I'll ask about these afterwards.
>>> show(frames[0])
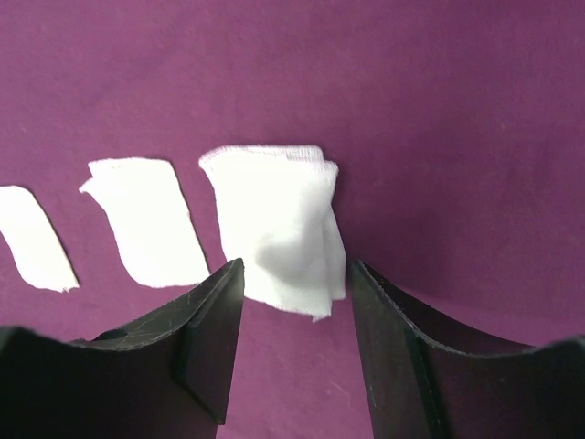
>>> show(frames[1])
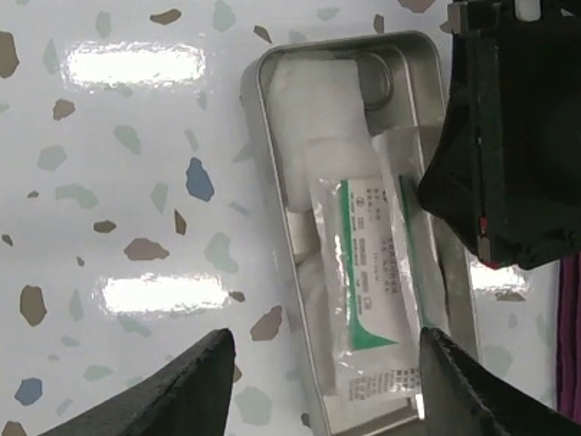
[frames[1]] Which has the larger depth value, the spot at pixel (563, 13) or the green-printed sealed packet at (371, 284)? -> the green-printed sealed packet at (371, 284)
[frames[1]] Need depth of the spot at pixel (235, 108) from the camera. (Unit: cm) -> 28.0 centimeters
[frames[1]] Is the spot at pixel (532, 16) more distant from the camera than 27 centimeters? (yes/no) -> no
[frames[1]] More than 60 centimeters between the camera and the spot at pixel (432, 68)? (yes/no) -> no
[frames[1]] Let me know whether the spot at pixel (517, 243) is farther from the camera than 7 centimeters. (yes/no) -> yes
